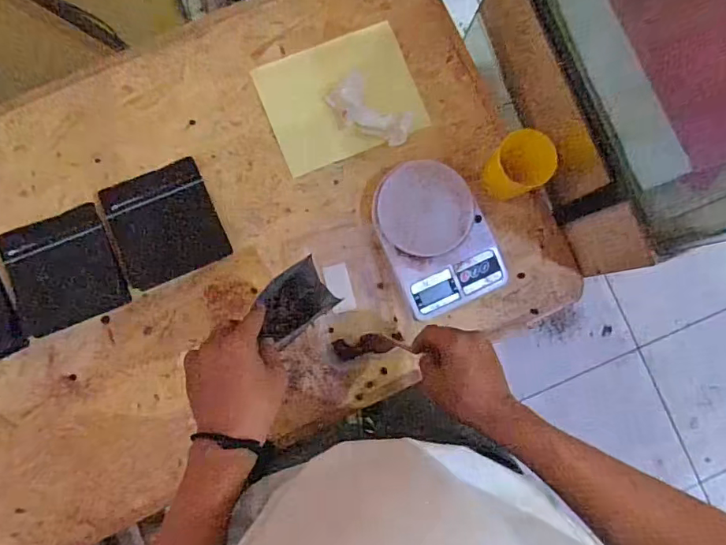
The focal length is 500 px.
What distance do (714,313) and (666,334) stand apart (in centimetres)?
15.1

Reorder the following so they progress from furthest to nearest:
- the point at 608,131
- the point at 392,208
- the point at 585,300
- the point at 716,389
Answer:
the point at 716,389
the point at 585,300
the point at 392,208
the point at 608,131

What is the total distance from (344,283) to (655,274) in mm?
1411

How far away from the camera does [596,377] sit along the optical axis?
1454mm

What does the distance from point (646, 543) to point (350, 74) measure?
0.609m

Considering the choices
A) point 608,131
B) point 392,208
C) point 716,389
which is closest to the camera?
point 608,131

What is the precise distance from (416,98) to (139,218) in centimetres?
41.6

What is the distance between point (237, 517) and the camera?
1.339 ft

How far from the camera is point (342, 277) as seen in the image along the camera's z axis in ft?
2.189

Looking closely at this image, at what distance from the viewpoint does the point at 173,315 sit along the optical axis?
650 millimetres

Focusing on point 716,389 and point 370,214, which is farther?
point 716,389

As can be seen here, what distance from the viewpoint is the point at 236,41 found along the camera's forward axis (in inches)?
27.53

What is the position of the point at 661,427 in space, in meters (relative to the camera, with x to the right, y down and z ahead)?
(0.830, 0.430, 1.413)

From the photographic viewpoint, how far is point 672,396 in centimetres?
170.4

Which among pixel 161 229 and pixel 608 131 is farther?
pixel 161 229

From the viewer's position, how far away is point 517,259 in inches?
27.34

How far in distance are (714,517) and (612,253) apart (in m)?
0.329

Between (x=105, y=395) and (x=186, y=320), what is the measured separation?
141 mm

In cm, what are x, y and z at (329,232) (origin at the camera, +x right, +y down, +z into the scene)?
(-4.6, -5.5, 67.7)

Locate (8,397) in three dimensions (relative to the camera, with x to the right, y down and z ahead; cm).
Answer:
(-45.7, 16.0, 61.8)

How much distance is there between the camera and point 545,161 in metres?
0.599

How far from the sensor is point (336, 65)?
0.680m

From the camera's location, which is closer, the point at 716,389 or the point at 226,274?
the point at 226,274
